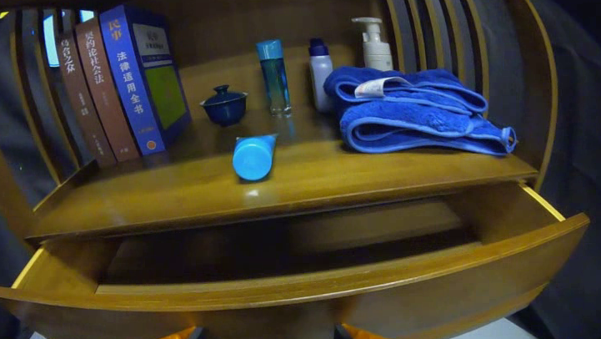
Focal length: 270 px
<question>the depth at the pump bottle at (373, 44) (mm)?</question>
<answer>382 millimeters.</answer>
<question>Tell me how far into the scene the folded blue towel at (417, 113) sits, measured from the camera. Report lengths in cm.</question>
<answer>22.2 centimeters.</answer>
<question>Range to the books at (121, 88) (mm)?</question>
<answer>292 millimeters.</answer>
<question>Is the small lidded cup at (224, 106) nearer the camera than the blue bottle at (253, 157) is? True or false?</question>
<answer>False.</answer>
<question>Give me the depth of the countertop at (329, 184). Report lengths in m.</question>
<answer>0.198 meters.</answer>
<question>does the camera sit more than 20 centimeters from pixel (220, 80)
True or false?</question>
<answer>True.</answer>
